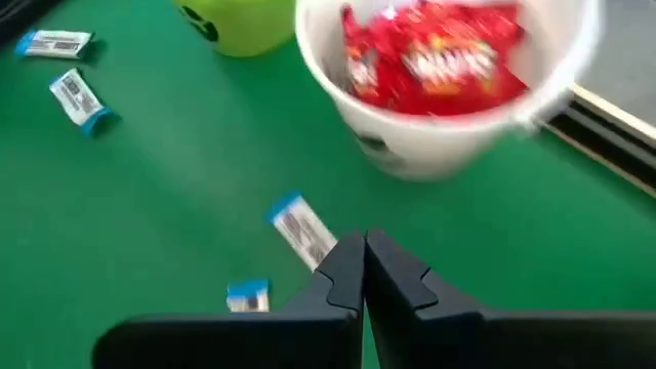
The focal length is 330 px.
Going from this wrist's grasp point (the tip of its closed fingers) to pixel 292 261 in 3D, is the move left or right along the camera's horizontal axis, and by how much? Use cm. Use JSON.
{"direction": "left", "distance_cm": 4.2}

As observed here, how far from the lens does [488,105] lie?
0.190 m

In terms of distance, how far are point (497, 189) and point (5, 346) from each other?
0.400 meters

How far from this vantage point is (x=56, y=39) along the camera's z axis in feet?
1.165

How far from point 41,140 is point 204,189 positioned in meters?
0.190

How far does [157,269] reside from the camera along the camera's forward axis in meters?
0.265

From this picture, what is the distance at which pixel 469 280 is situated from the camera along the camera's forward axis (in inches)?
9.04

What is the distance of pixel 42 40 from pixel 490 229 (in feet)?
1.584

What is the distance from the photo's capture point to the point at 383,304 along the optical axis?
77 mm

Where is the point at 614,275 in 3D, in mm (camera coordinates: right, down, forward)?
(185, 60, 218)

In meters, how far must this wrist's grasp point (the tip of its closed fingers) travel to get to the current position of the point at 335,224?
0.148

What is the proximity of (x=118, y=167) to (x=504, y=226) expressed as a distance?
329 millimetres

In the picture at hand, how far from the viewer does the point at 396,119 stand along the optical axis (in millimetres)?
153

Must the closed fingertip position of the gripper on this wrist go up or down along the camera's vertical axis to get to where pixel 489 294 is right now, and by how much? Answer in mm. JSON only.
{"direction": "down", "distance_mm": 57}

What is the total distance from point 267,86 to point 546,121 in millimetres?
236

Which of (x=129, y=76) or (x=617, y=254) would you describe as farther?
(x=129, y=76)

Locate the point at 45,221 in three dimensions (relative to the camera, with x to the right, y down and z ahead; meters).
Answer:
(-0.258, 0.034, 0.294)

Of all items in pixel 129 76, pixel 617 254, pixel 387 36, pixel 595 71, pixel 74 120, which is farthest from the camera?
pixel 129 76

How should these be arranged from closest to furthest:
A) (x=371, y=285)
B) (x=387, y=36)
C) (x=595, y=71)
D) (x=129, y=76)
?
(x=371, y=285) < (x=387, y=36) < (x=595, y=71) < (x=129, y=76)

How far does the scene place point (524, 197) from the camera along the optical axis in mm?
242

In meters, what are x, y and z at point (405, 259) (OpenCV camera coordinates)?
(0.017, 0.018, 0.080)

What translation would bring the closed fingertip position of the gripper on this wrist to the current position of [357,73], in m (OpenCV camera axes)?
(0.002, -0.082, 0.082)

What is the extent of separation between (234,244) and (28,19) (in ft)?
1.252

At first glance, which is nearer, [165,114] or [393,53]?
[393,53]

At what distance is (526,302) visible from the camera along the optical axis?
0.723 ft

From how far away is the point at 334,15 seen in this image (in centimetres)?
20.2

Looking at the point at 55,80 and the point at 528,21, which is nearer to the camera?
the point at 528,21
